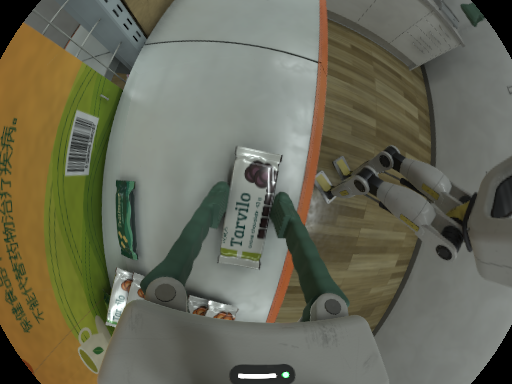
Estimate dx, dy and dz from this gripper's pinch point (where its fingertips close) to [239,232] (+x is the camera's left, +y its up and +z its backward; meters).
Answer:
(0.012, -0.032, -0.001)

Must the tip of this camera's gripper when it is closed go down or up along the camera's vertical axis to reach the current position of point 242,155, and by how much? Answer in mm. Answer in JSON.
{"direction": "up", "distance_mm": 47}

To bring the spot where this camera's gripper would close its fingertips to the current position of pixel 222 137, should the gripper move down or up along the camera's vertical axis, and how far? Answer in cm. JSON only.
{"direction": "up", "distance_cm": 7.3}

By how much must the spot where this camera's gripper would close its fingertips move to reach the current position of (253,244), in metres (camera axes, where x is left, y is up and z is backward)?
(-0.003, -0.046, -0.003)

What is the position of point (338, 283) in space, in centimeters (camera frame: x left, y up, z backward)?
(-72.5, -80.5, -126.3)

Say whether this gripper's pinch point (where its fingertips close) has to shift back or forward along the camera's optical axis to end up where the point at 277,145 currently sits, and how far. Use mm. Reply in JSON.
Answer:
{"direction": "forward", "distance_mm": 20}

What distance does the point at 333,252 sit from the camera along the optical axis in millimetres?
1222

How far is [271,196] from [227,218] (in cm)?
5.0

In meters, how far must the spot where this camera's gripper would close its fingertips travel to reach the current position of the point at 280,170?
0.054

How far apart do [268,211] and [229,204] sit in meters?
0.041

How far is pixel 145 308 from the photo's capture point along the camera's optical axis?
0.040m

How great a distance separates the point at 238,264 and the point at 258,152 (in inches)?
4.93

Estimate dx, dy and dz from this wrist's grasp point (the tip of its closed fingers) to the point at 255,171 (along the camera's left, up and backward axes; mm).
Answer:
(-5, 31, 3)

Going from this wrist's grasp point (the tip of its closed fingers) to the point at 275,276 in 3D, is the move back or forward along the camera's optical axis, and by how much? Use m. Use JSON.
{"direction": "forward", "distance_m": 0.036}

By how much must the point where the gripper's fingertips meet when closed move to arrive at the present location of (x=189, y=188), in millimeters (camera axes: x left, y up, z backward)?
(72, 14, -16)

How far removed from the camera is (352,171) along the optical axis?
3.567ft

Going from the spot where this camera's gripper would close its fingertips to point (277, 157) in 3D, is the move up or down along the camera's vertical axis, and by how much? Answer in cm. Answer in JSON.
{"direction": "up", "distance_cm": 4.6}

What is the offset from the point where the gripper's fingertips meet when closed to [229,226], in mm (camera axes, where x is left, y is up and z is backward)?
(22, -26, 1)

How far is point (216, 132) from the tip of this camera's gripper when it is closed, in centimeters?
8.9

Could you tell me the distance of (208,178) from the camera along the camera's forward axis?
0.193m
